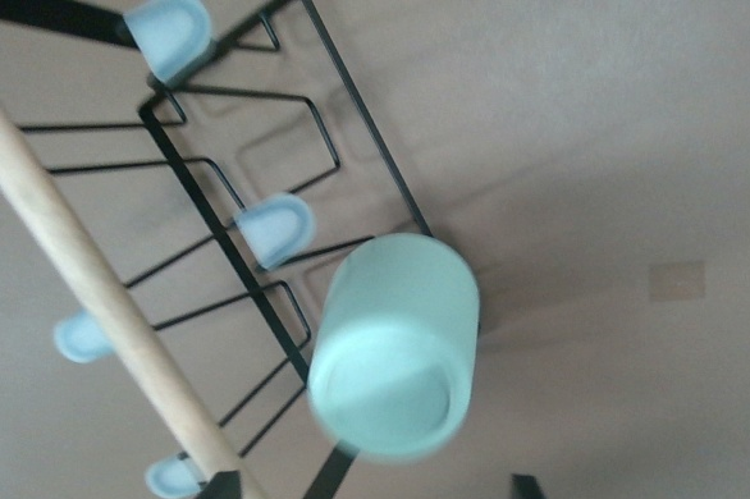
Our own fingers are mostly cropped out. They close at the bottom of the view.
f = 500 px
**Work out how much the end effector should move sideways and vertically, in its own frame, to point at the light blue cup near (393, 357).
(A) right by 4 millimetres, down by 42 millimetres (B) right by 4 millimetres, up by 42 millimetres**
B

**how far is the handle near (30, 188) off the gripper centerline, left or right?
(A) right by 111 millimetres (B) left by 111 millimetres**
B

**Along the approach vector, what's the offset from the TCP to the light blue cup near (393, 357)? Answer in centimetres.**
1.0 centimetres

